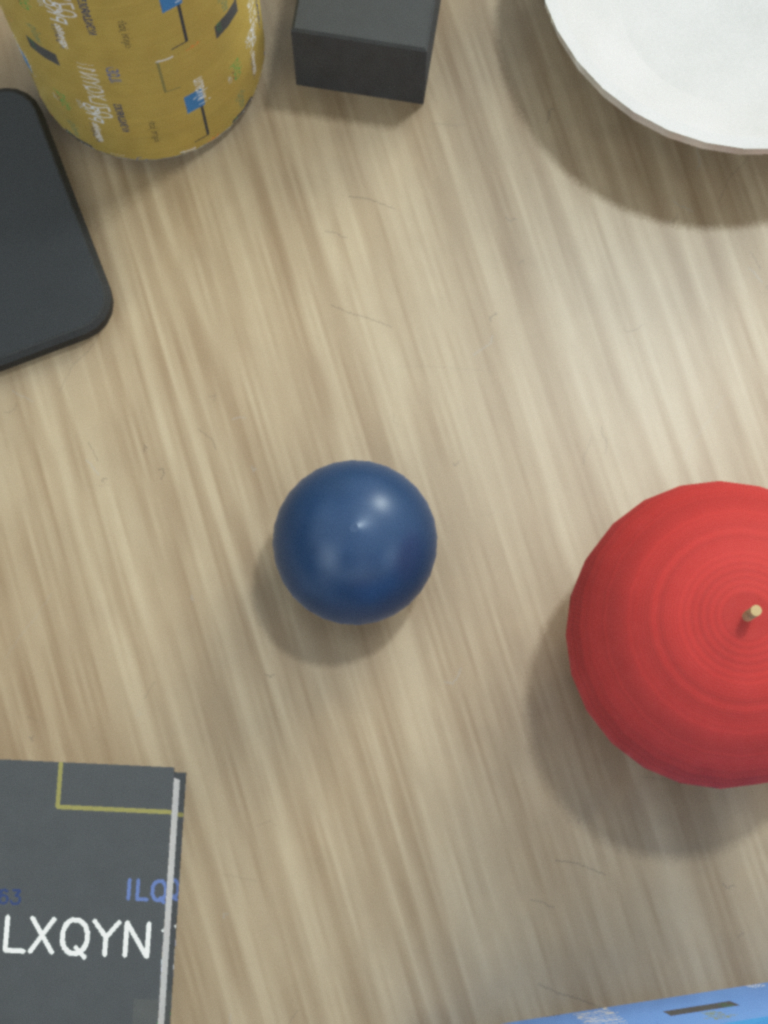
Between the point at <383, 97> and the ball at <354, 542>, what's the distance?
(a) 11 inches
(b) 6 inches
(c) 3 inches
(d) 2 inches
=> (b) 6 inches
Okay, the point at <72, 899> versus the point at <383, 97>: which one's closer to the camera?
(a) the point at <383, 97>
(b) the point at <72, 899>
=> (b) the point at <72, 899>
Checking: how far is the ball at <354, 542> from my camera right now?
(a) 12 inches
(b) 18 inches
=> (b) 18 inches
The point at <387, 526> and the point at <724, 869>: distance?
(a) 10 inches
(b) 3 inches
(c) 5 inches
=> (c) 5 inches
the depth at the point at <387, 526>?
(a) 18 inches
(b) 28 inches
=> (a) 18 inches
The point at <663, 729> — depth?
(a) 17 inches
(b) 27 inches
=> (a) 17 inches
7.5 inches: is the point at <683, 686> farther than that from the camera?
(a) No
(b) Yes
=> (b) Yes
In this photo, does the point at <724, 869> lie less than 10 inches from the point the shot was taken from?
(a) Yes
(b) No
=> (b) No
